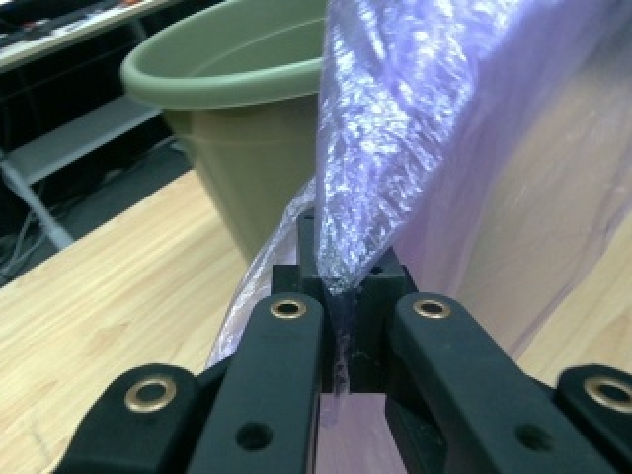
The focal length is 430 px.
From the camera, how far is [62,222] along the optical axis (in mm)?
1893

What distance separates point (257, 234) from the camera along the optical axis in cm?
23.0

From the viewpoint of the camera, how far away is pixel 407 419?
0.073 meters

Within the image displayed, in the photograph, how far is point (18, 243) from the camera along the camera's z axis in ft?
5.774

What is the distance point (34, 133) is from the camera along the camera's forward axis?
1.757 metres

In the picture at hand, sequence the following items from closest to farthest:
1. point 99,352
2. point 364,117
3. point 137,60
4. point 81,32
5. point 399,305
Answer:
point 399,305 < point 364,117 < point 137,60 < point 99,352 < point 81,32

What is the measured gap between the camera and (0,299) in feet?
1.400

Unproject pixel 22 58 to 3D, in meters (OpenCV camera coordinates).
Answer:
(-0.890, -0.543, 1.258)

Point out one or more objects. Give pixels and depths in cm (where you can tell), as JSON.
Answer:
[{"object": "film", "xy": [494, 127]}, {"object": "bucket", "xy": [247, 149], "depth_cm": 18.3}]

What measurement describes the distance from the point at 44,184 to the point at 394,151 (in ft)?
7.153

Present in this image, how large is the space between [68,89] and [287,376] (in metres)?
2.135

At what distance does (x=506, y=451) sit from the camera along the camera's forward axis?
0.155 ft

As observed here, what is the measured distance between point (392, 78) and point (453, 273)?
0.235 ft

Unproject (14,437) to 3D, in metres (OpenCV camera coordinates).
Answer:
(-0.212, 0.141, 0.291)

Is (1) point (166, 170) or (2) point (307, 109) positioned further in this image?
(1) point (166, 170)

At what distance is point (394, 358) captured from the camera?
0.078 metres

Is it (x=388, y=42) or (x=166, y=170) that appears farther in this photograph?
(x=166, y=170)

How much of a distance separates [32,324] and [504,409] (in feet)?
1.445
